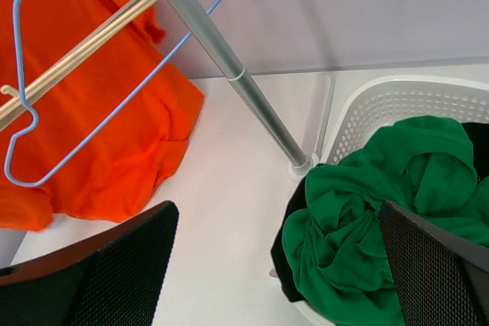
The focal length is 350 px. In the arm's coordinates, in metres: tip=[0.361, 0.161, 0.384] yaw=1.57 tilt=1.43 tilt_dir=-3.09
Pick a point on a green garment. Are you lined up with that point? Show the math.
Green garment: pixel (354, 256)
Where the gripper would land if lowered straight down: (363, 294)
Gap right in the image ≈ -0.003 m
Gap up in the image ≈ 0.034 m
Image right, in the arm's axes = (cos(yaw), sin(yaw)) = (cos(1.57), sin(1.57)) = (0.001, 1.000)
Image up, in the arm's axes = (-sin(yaw), cos(yaw)) = (-1.000, 0.001)
Move = gap right · image right + gap up · image up = -0.003 · (0.001, 1.000) + 0.034 · (-1.000, 0.001) = (-0.034, -0.003) m
New position = tip + move = (0.361, 0.161) + (-0.034, -0.003) = (0.327, 0.158) m
Length of the move = √((-0.034)² + (-0.003)²) = 0.034 m
Lined up (within 0.02 m)? 0.034 ≥ 0.02, so no
